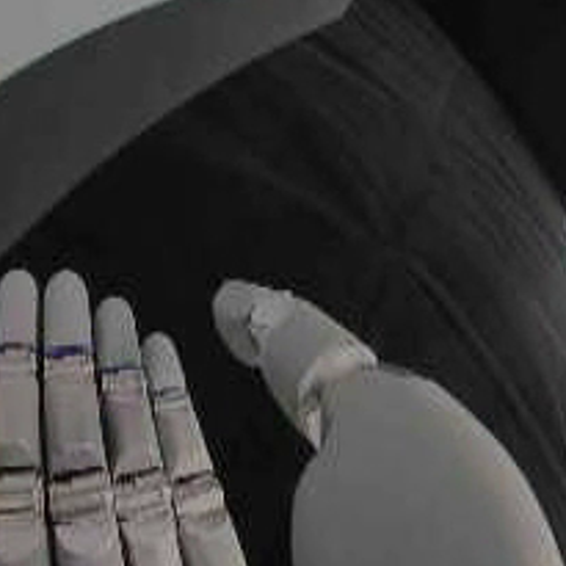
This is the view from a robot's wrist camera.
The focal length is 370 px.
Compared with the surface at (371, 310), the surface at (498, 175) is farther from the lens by 0.88 meters.
